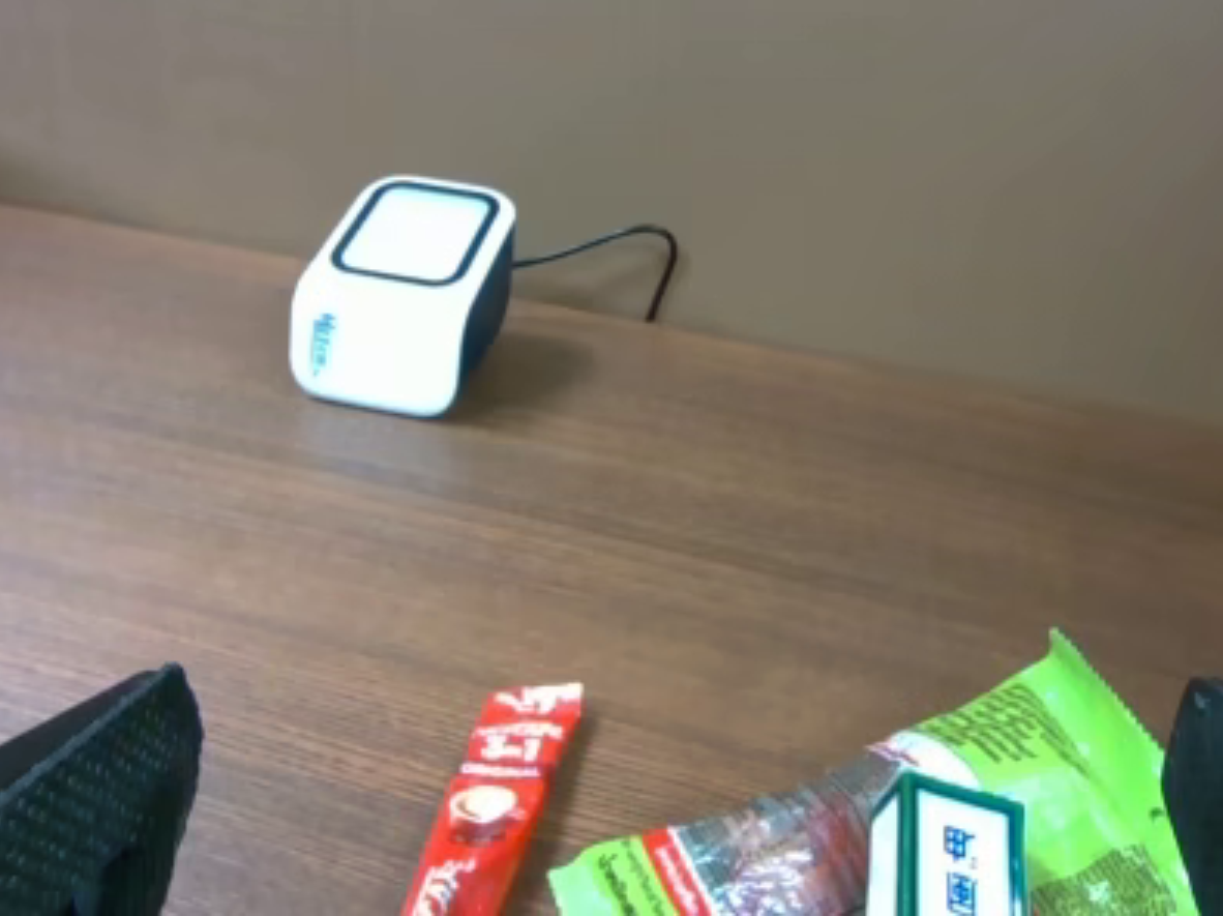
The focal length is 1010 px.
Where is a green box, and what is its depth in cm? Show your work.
Location: (945, 824)
Endpoints: (870, 844), (1022, 844)
Size in the image = 1022 - 870 = 152 px
Physical size ≈ 3.6 cm
Depth = focal length · physical size / size in the image = 1010 · 3.6 / 152 = 23.9 cm
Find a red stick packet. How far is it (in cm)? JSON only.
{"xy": [523, 731], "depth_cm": 32.2}
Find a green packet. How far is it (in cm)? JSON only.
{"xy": [1047, 743], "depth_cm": 28.9}
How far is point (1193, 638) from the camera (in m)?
0.414
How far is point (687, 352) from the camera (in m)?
0.610
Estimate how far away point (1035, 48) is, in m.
0.537
